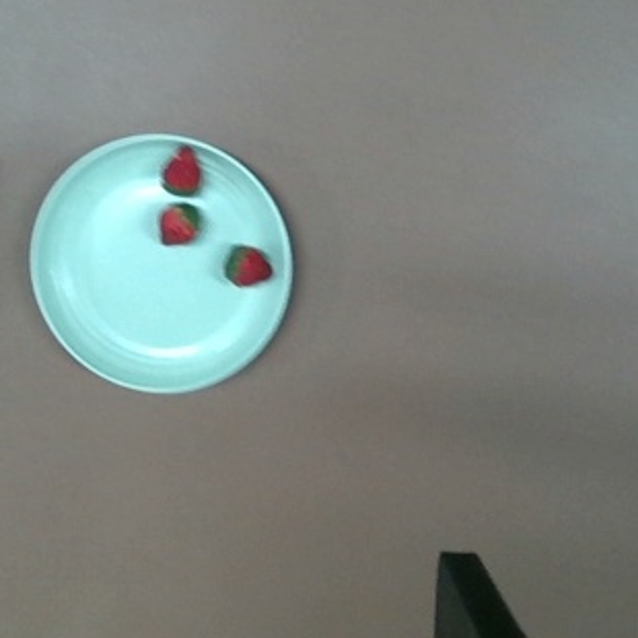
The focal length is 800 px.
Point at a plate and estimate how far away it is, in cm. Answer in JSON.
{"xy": [130, 305], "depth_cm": 63.9}
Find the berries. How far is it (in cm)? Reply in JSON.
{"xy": [184, 173], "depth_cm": 59.4}
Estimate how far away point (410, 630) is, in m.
0.689
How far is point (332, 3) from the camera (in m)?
0.599
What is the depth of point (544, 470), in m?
0.660
